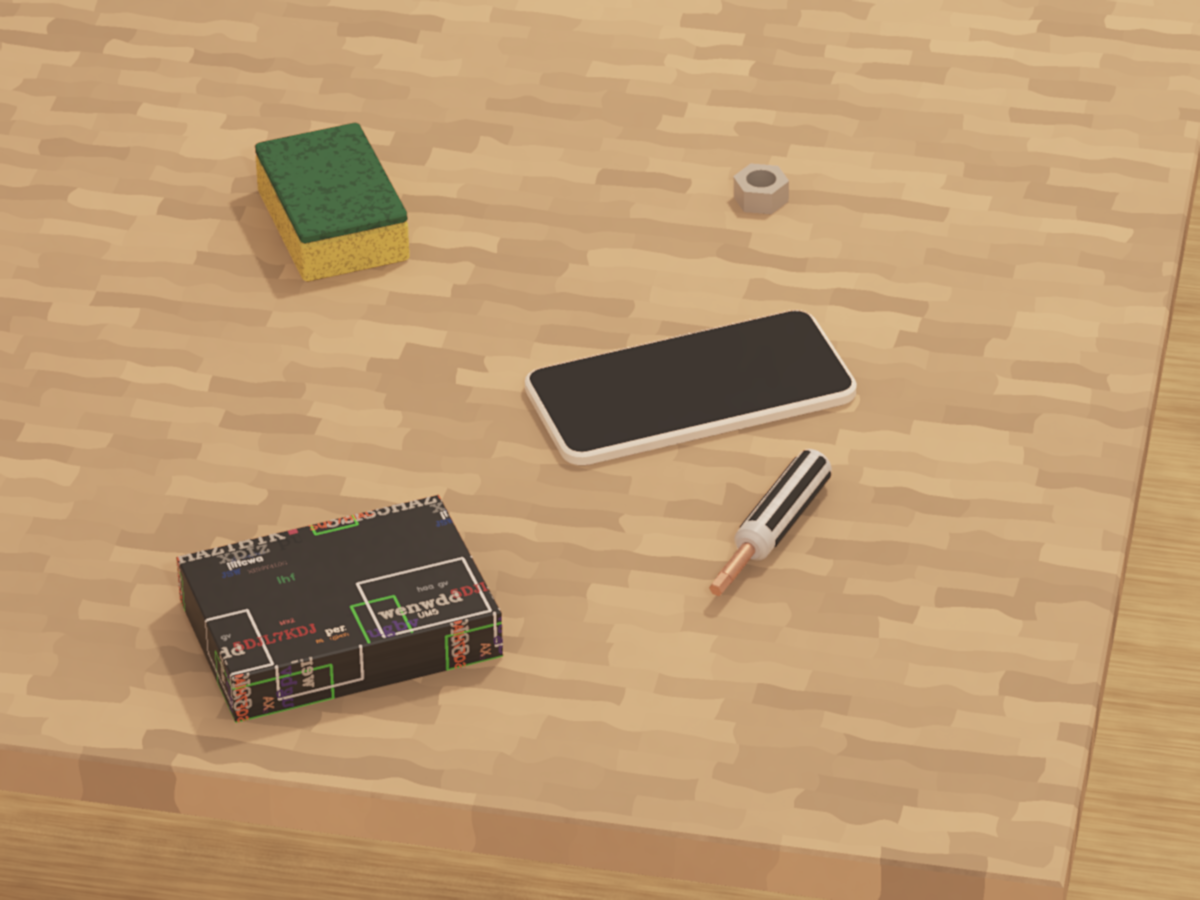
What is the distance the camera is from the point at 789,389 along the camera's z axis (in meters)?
2.42

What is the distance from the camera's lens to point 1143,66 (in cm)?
264.7

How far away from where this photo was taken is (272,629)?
2.25 metres

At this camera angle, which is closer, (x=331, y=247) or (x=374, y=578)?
(x=374, y=578)

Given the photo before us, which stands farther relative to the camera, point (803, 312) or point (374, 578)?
point (803, 312)

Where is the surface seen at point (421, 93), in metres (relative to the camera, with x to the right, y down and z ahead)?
(-0.098, -0.195, 2.636)

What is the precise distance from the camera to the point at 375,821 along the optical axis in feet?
7.25

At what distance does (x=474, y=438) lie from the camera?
2.40 metres

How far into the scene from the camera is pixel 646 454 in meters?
2.39

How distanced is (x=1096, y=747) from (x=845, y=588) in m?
1.13

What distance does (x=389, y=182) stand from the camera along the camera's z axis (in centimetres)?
251.8

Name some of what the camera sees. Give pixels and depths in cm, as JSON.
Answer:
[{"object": "box", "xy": [339, 608], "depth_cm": 225.8}, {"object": "phone", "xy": [689, 387], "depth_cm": 241.8}]

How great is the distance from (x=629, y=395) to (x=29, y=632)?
33.1 centimetres

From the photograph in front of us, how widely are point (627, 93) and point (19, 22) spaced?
0.35 metres

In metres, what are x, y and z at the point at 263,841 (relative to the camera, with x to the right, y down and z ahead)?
(-0.233, 0.271, 3.343)

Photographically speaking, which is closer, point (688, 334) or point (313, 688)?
point (313, 688)

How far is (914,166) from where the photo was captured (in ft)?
8.46

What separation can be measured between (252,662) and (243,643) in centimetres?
1.4
